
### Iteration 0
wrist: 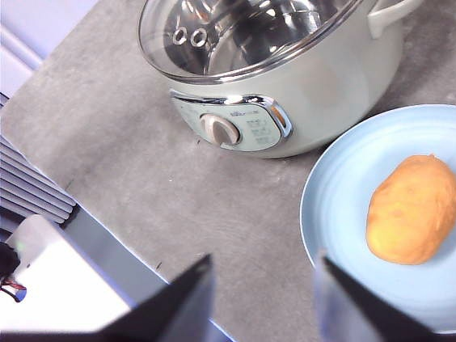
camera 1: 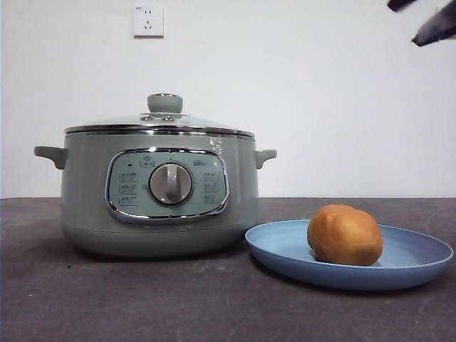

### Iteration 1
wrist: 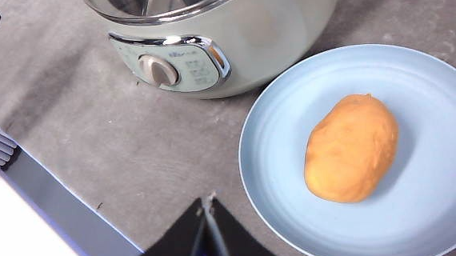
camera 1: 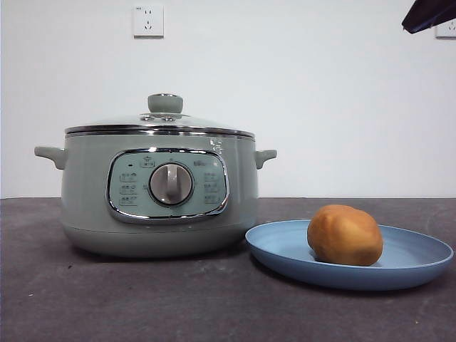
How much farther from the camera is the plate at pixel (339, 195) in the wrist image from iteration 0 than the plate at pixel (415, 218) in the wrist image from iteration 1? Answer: 73 mm.
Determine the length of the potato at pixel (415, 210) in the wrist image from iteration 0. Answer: 89 mm.
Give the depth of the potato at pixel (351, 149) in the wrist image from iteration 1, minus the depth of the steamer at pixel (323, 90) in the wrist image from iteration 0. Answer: -41 mm.
